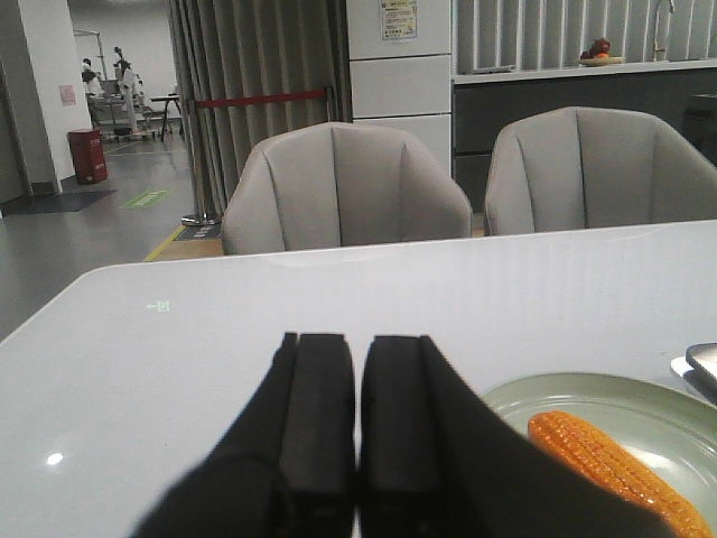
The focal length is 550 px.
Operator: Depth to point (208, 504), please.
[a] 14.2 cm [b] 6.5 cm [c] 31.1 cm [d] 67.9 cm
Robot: b
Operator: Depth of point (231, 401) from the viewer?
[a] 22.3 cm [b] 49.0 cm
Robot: b
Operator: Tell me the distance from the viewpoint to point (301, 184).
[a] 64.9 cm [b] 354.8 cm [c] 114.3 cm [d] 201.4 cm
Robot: c
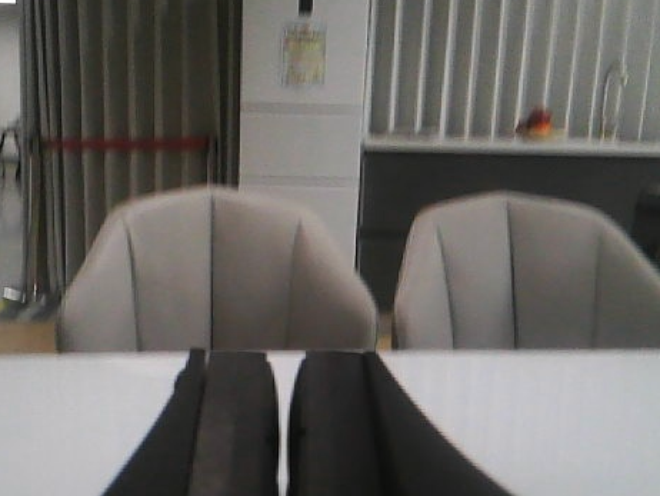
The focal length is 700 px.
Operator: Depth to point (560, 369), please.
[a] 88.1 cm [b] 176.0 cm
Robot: a
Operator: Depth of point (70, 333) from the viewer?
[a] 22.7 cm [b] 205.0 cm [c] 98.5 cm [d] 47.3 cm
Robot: c
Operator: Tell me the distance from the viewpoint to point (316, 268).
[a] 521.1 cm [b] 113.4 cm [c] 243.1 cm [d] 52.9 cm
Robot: b
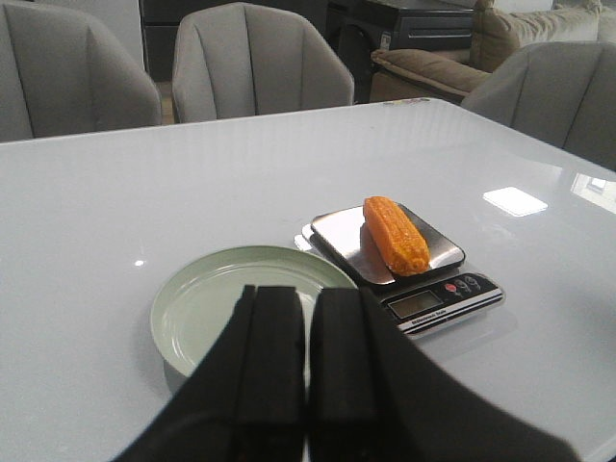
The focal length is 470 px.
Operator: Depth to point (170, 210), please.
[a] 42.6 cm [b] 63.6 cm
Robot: b
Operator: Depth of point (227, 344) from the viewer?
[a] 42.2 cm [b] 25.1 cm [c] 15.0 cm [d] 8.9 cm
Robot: d
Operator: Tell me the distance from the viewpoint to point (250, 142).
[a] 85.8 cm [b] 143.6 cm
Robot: a
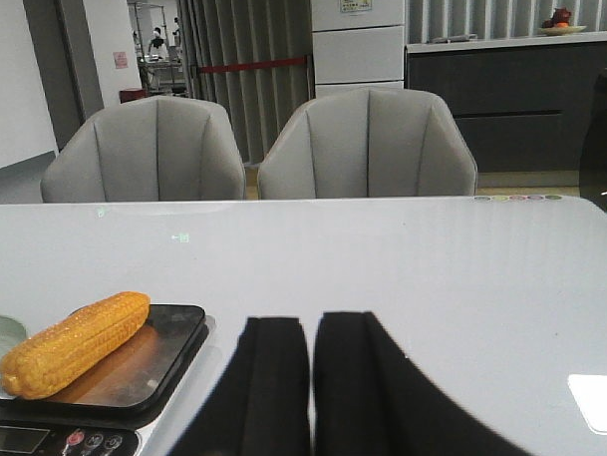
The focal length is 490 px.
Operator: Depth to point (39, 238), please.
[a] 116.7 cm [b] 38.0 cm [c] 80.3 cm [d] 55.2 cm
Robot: c
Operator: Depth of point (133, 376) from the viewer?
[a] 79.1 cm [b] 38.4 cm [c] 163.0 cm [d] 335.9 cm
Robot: b
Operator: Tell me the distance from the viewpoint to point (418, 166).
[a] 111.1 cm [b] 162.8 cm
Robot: a
